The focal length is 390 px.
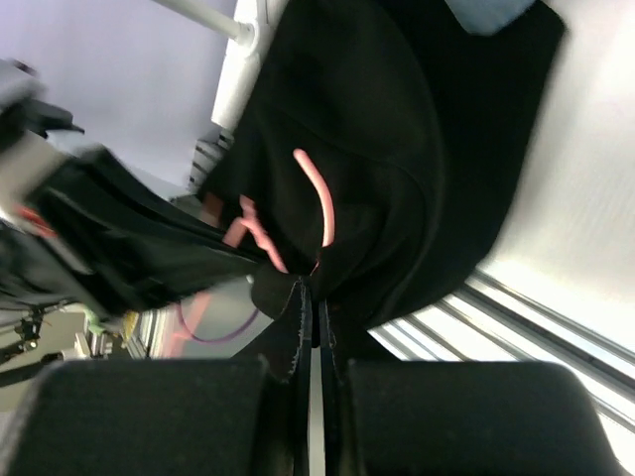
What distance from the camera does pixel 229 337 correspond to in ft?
2.054

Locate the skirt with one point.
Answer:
(427, 149)

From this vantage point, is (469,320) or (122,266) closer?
(122,266)

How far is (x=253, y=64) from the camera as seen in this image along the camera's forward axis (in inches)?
22.16

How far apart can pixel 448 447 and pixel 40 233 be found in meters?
0.232

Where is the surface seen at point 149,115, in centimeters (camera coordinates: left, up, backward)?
(29.3, 21.6, -65.6)

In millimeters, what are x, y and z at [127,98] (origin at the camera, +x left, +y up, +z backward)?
(314, 233, -624)

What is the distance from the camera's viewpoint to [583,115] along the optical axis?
10.72 inches

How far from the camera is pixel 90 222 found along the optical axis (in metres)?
0.210

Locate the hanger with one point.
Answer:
(320,195)

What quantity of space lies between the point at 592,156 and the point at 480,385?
0.302m

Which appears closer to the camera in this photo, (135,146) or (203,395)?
(203,395)

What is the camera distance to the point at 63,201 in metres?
0.198

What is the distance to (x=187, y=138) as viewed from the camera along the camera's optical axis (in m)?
0.715

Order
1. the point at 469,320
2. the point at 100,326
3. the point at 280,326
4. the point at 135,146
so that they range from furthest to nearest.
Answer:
the point at 135,146 > the point at 469,320 > the point at 100,326 > the point at 280,326

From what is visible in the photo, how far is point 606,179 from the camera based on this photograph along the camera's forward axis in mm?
262

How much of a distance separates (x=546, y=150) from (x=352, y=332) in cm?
26.7

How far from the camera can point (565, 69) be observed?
28.1 cm

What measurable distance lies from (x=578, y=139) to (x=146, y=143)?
0.639 m
